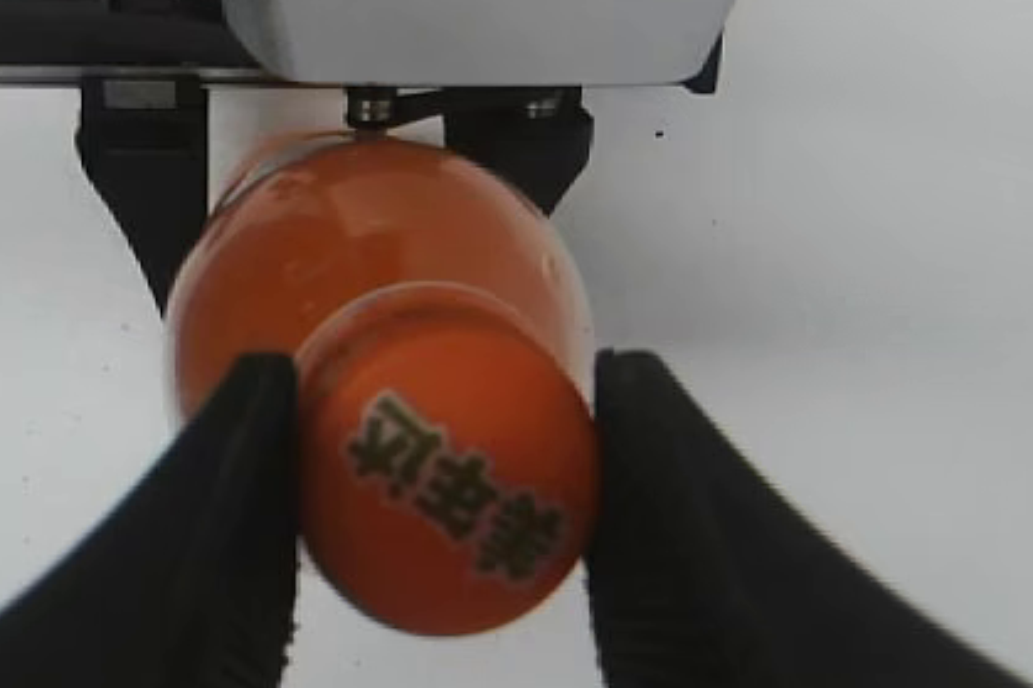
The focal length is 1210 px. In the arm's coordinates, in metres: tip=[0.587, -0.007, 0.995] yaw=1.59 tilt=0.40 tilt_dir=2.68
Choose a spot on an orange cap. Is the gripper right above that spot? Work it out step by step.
Orange cap: pixel (445, 494)
Where the gripper would land: (449, 450)
Offset right in the image ≈ -0.003 m
Offset up in the image ≈ 0.001 m
Image right, in the arm's axes = (cos(yaw), sin(yaw)) = (cos(1.59), sin(1.59)) = (-0.019, 1.000)
Image up, in the arm's axes = (-sin(yaw), cos(yaw)) = (-1.000, -0.019)
Move = offset right × image right + offset up × image up = -0.003 × (-0.019, 1.000) + 0.001 × (-1.000, -0.019) = (-0.001, -0.003) m
Goal = tip + move = (0.587, -0.007) + (-0.001, -0.003) = (0.586, -0.010) m
Length of the move = √((-0.001)² + (-0.003)²) = 0.003 m
Lined up (within 0.02 m)? 0.003 < 0.02, so yes
